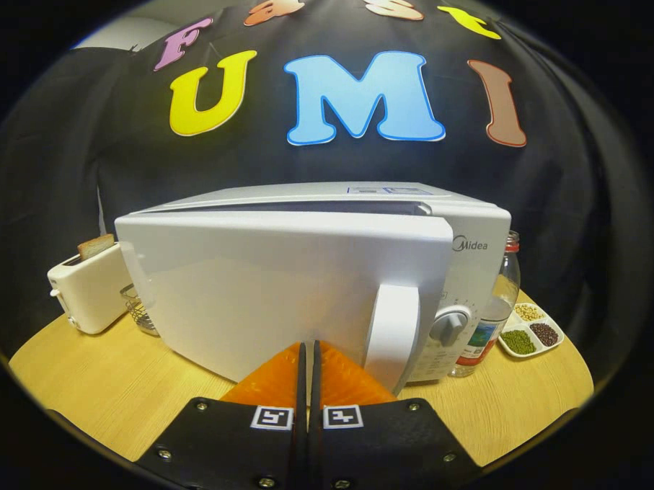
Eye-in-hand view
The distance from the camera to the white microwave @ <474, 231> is 14.1 cm.
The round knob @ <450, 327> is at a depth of 17.0 cm.
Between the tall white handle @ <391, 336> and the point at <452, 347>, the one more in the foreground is the tall white handle @ <391, 336>.
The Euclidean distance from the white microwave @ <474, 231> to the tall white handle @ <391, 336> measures 10.3 cm.
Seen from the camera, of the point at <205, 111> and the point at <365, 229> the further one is the point at <205, 111>.
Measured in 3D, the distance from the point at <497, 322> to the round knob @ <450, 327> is 7.9 cm.
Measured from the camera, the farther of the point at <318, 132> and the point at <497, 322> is the point at <318, 132>.
